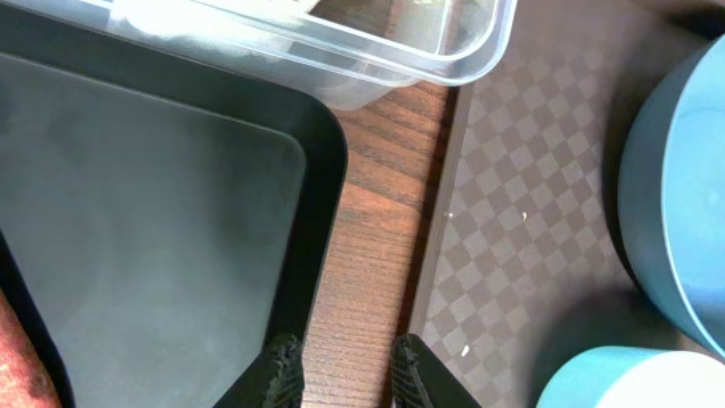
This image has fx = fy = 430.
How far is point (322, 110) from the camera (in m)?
0.179
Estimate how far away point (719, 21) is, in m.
0.275
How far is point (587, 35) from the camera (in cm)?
25.6
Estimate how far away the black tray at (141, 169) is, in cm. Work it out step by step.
Actual size ≈ 14.0 cm
Opposite edges: (47, 366), (142, 48)
Size in pixels = √((142 − 47)² + (366 − 48)²) = 332 px
Distance = focal length × actual size / size in pixels = 430 × 14.0 / 332 = 18.1 cm
